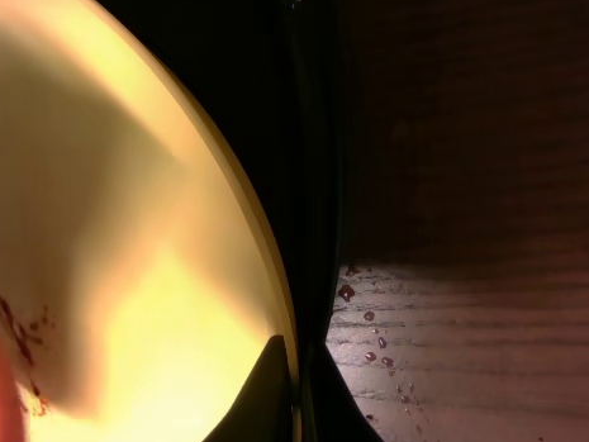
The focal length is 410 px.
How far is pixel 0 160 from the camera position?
127 mm

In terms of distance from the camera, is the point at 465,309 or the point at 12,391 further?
the point at 12,391

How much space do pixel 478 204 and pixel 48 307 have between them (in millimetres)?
138

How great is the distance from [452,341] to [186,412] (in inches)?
3.27

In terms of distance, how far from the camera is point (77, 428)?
14.1cm

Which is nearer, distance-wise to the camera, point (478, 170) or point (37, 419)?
point (478, 170)

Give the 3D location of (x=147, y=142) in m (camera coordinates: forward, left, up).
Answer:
(0.112, 0.040, 0.021)

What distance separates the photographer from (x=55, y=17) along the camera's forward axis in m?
0.104

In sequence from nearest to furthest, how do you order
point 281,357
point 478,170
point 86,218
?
point 281,357 < point 478,170 < point 86,218

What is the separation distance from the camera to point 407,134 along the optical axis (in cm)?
10.2

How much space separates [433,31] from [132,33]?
7.8 centimetres

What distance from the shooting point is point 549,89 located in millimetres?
92

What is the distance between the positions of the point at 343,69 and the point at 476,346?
0.084 meters

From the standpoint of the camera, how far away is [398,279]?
115 mm

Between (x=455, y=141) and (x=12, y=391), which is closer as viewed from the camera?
(x=455, y=141)

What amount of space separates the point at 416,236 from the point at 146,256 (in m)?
0.078

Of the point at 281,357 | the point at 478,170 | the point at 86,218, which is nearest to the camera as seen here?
the point at 281,357

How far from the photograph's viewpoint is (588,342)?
0.110m

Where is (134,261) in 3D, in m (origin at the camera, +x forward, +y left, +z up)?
(0.123, 0.048, -0.012)

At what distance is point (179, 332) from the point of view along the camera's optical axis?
0.402 ft

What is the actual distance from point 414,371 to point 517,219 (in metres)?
0.054

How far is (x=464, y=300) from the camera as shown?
0.371ft

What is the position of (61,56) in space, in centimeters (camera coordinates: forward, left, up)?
(10.9, 6.3, 4.4)
